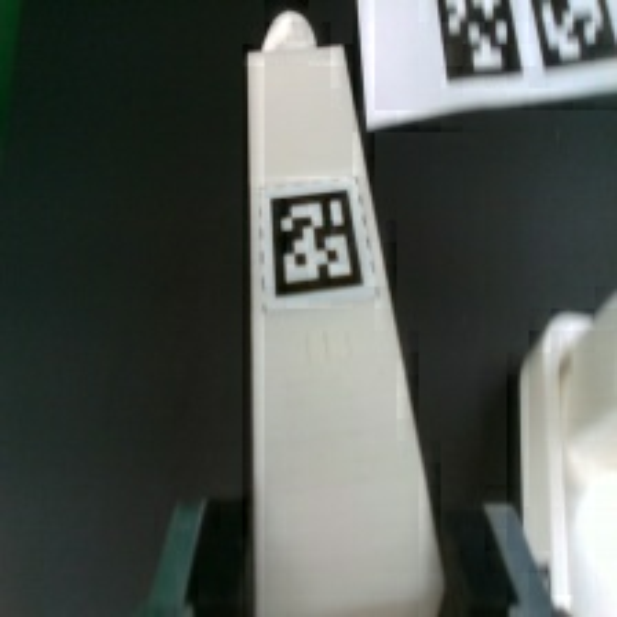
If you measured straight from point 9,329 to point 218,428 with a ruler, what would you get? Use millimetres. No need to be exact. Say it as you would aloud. one hundred thirty-two millimetres
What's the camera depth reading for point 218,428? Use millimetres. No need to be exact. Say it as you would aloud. two hundred thirty-seven millimetres
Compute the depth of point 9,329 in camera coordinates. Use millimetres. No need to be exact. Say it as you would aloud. two hundred fifty-six millimetres
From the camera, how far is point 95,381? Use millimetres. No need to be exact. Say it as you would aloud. two hundred forty-six millimetres
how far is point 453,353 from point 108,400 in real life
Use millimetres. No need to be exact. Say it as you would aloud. one hundred ninety-one millimetres
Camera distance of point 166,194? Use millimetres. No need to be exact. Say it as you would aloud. two hundred seventy millimetres
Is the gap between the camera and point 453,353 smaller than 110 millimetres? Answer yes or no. no
